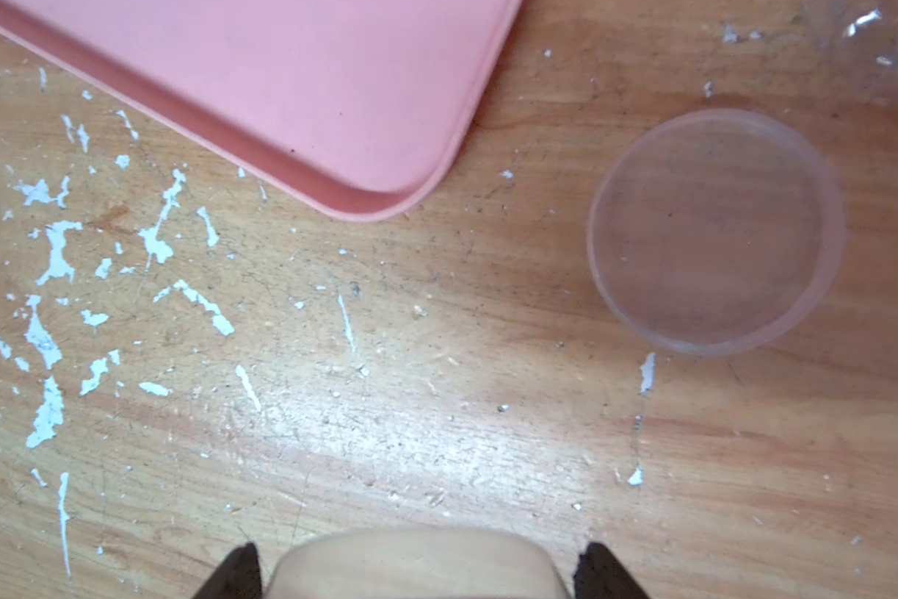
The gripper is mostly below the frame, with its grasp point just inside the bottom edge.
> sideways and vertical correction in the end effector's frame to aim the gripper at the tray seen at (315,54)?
Aligning the claw with the tray seen at (315,54) in the gripper frame takes 3.8 cm to the left and 7.9 cm up.
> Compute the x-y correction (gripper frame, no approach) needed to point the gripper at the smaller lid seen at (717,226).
Move the gripper 8.5 cm to the right and 3.9 cm up.
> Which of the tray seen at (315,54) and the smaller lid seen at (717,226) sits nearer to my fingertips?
The answer is the smaller lid.
